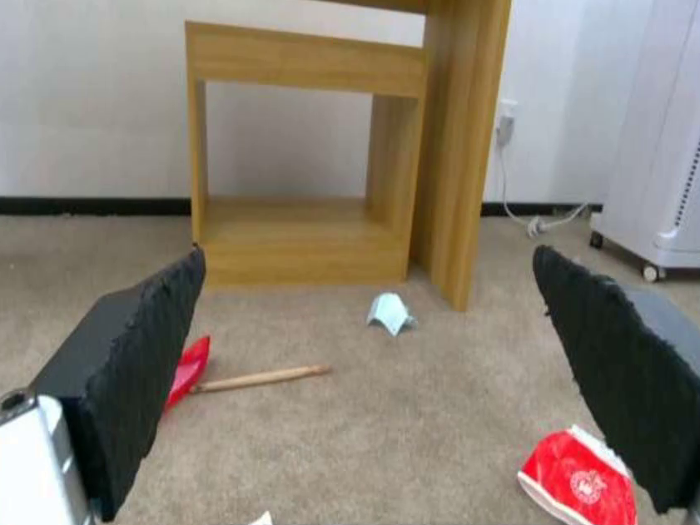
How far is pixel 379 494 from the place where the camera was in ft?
1.945

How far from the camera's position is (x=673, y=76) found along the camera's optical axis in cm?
127.1

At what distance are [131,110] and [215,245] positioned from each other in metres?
0.589

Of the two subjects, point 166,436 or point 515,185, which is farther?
point 515,185

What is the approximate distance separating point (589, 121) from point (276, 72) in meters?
1.500

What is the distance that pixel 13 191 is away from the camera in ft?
4.156

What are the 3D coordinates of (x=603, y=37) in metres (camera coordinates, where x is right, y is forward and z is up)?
(1.062, 1.686, 0.708)

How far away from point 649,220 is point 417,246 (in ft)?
2.643

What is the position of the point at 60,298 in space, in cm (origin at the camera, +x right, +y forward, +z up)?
(-68.7, 92.0, -6.4)

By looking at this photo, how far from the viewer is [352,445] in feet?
2.170

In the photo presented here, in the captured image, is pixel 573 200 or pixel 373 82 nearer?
pixel 373 82

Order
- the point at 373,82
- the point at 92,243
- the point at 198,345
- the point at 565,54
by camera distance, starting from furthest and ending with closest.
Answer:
the point at 565,54 → the point at 92,243 → the point at 373,82 → the point at 198,345

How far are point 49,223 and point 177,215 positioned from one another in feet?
1.277

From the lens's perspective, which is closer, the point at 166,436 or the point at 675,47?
the point at 166,436

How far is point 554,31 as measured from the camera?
5.334ft

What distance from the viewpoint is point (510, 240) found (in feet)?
5.106

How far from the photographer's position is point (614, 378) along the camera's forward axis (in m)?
0.096

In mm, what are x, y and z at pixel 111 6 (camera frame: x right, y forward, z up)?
(-743, 1217, 601)

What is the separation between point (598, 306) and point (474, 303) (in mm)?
1054

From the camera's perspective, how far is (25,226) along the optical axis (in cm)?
121.5

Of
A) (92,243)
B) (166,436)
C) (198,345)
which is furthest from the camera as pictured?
(92,243)

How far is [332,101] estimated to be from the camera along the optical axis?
4.797 feet

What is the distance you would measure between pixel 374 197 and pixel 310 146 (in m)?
0.302
